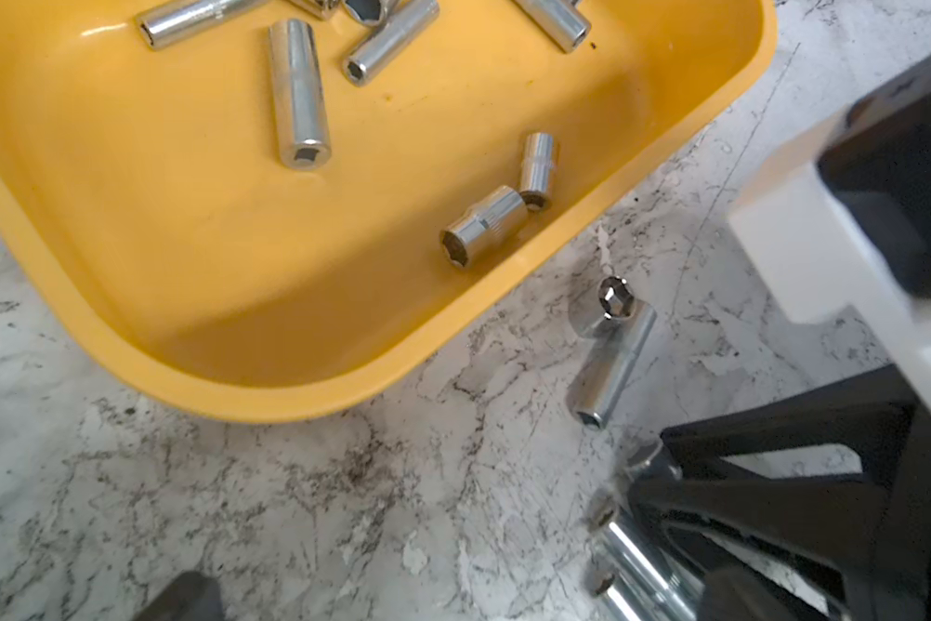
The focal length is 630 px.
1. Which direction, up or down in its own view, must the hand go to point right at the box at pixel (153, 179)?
up
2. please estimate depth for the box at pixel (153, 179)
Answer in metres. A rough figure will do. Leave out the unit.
0.19
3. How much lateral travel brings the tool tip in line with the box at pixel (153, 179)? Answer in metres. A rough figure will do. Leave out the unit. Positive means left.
0.09
